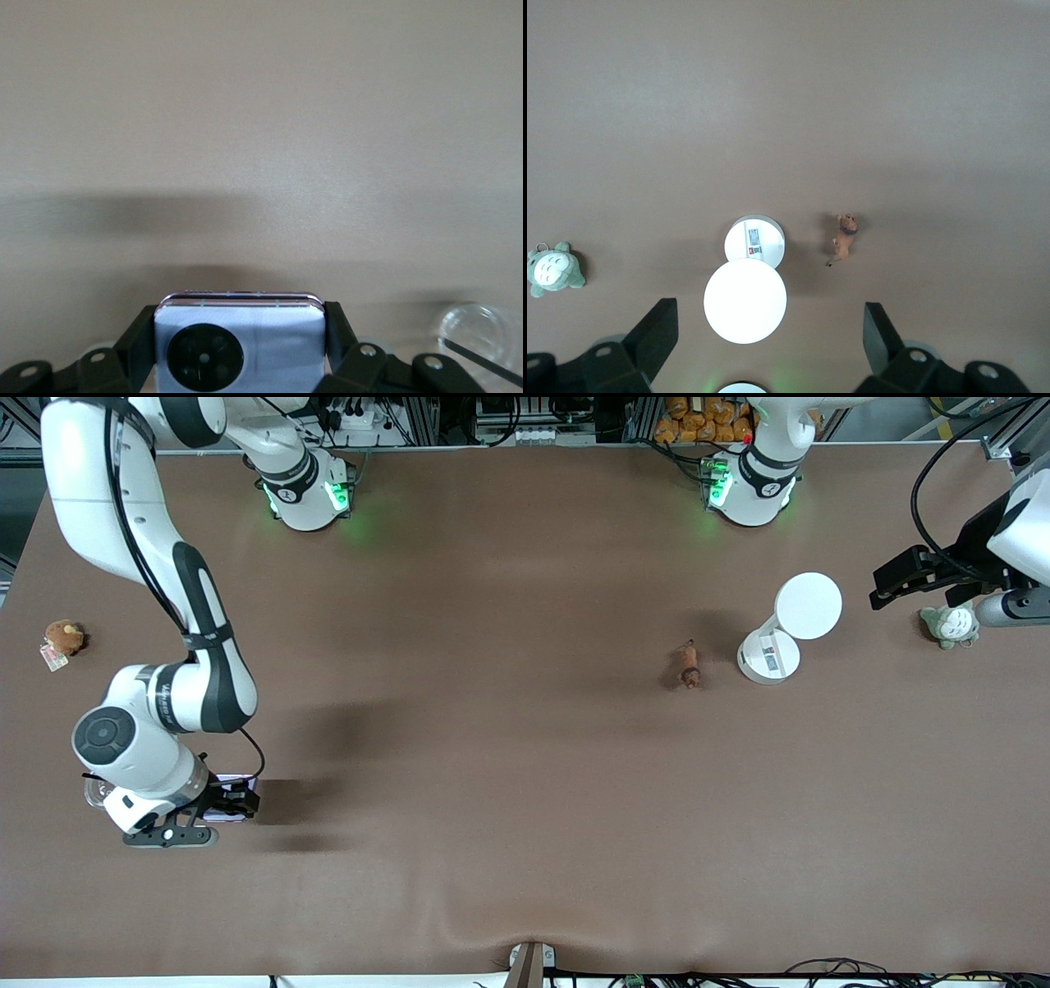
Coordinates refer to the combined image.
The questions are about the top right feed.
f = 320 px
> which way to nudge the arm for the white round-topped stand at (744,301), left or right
left
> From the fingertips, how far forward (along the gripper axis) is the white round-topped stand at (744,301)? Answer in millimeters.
268 mm
